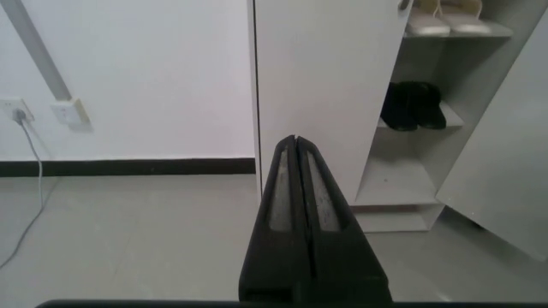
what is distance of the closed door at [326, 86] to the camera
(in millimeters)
505
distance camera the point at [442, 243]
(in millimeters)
811
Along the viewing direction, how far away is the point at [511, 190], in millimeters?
596
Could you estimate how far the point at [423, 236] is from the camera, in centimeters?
82.7
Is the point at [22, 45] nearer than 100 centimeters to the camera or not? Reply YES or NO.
YES
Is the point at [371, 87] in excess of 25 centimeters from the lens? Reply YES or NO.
YES
